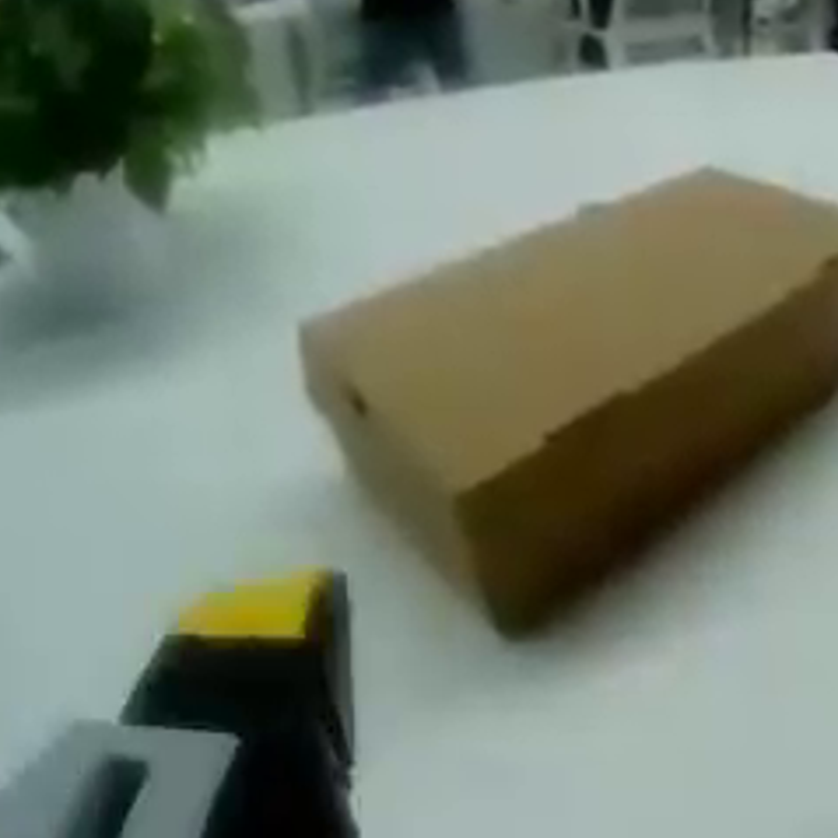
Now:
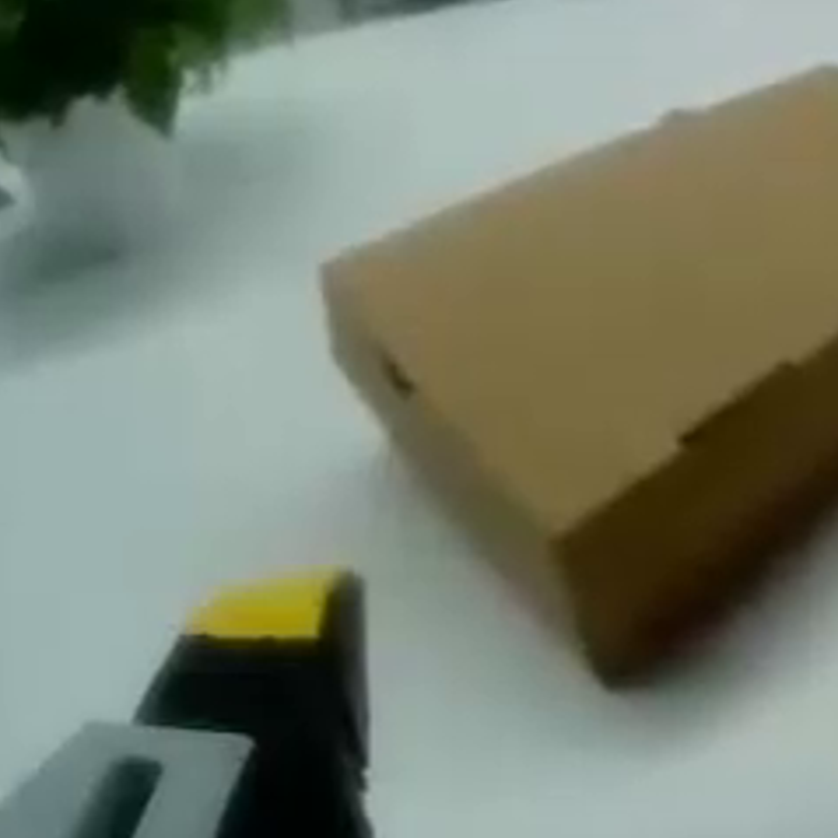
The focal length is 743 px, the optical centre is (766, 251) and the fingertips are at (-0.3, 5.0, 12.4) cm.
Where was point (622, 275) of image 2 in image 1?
[522, 331]
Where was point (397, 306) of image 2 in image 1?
[359, 351]
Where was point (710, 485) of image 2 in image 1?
[571, 478]
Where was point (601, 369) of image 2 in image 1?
[499, 394]
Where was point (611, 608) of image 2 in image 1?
[507, 574]
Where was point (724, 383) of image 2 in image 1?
[581, 402]
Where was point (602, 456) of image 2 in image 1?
[494, 448]
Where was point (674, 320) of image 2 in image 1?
[554, 361]
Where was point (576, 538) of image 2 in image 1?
[471, 499]
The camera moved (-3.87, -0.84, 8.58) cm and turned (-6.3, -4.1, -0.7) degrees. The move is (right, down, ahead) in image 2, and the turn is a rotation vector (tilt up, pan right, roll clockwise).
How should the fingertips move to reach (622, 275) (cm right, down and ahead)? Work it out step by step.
Same point in image 1: (522, 331)
Lens distortion: too large to triangulate
Depth ≈ 23.2 cm
Right of the camera = (x - centre x) · depth / focal length = (622 - 766) · 23.2 / 743 = -4.5 cm
Down from the camera = (y - centre y) · depth / focal length = (275 - 251) · 23.2 / 743 = 0.7 cm
Offset = (right, down, depth) - fingertips = (-4.5, 0.7, 23.2) - (-0.3, 5.0, 12.4) = (-4.2, -4.3, 10.8) cm
Between the fingers? no
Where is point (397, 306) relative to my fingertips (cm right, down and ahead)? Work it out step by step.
Same point in image 1: (359, 351)
Lens distortion: too large to triangulate
Depth ≈ 21.3 cm
Right of the camera ≈ -11.6 cm
Down from the camera ≈ 1.7 cm
Offset = (right, down, depth) - fingertips = (-11.6, 1.7, 21.3) - (-0.3, 5.0, 12.4) = (-11.3, -3.3, 8.9) cm
Between the fingers? no
